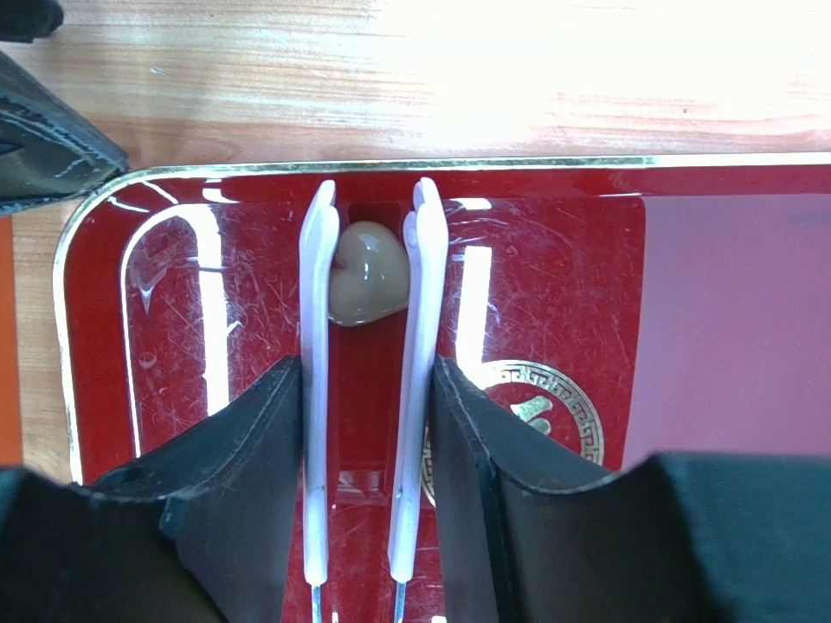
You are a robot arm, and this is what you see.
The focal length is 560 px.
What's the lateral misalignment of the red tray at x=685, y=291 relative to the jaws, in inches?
Right: 3.6 in.
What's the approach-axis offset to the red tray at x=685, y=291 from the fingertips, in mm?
23 mm.
